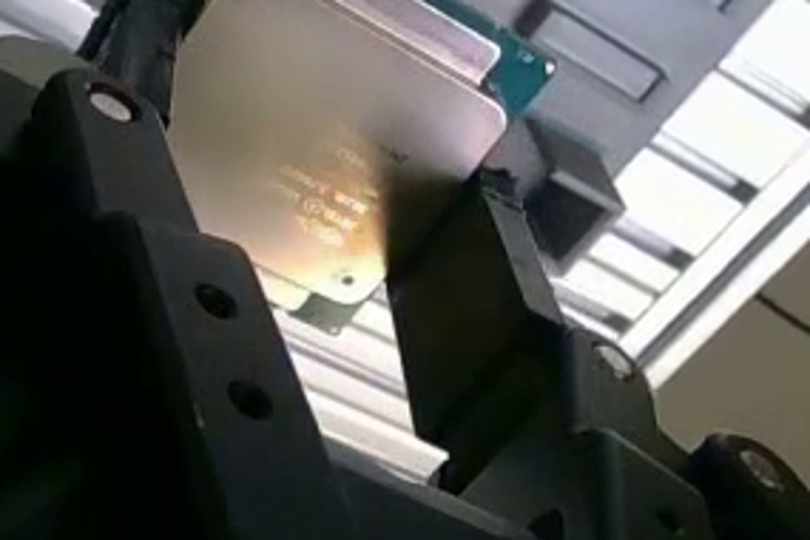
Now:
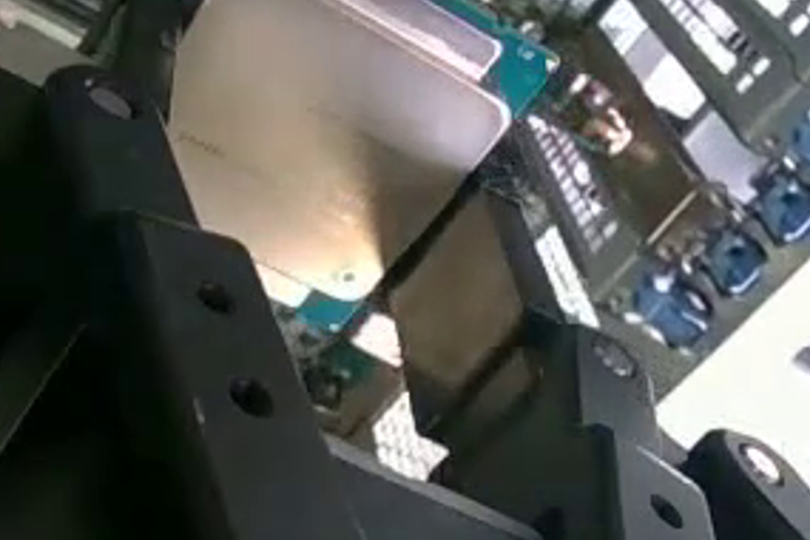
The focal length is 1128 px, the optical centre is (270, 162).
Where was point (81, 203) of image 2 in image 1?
on the gripper
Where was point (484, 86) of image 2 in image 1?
moved
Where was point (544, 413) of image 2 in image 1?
on the gripper
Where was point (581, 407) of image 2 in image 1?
on the gripper
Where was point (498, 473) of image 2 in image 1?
on the gripper
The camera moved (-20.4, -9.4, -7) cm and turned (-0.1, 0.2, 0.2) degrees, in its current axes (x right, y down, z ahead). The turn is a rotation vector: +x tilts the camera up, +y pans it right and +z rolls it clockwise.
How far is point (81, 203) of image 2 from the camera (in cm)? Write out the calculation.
Same point in image 1: it moves with the camera, so can't triangulate
Depth ≈ 9.6 cm
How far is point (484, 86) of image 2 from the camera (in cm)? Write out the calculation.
Same point in image 1: it moved, so can't triangulate
Depth ≈ 14.0 cm
